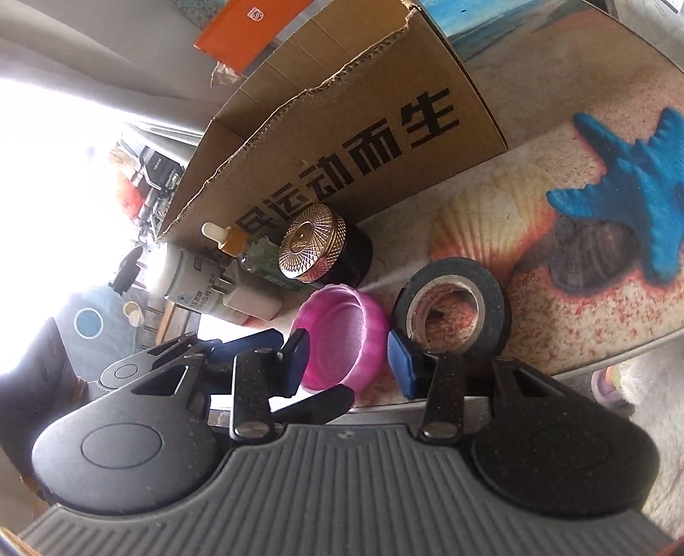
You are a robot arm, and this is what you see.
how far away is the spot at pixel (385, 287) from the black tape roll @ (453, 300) My estimate is 2.1 in.
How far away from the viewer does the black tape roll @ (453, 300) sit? 7.0 in.
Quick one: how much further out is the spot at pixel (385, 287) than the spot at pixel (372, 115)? The spot at pixel (385, 287) is farther by 1.9 in.
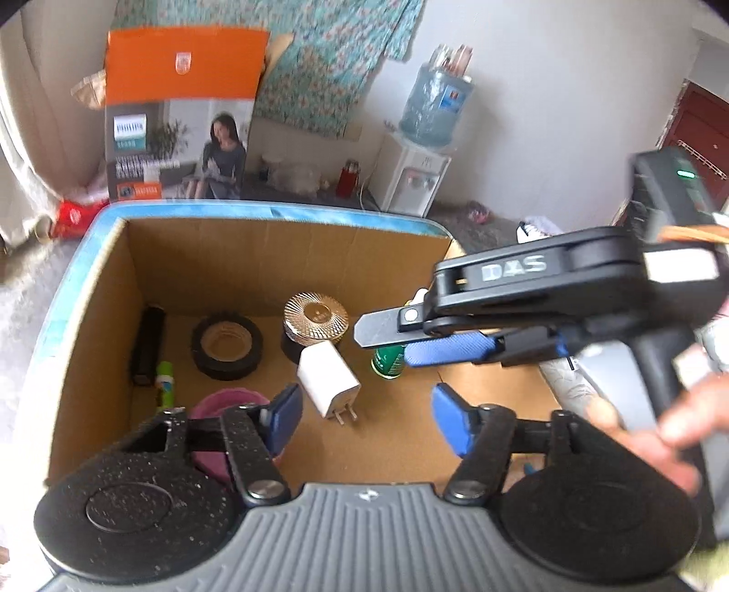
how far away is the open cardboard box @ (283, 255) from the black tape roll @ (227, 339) My estimate is 3.7 in.
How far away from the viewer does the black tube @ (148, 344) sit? 10.0 in.
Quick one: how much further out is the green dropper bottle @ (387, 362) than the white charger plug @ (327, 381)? The green dropper bottle @ (387, 362) is farther by 2.3 in.
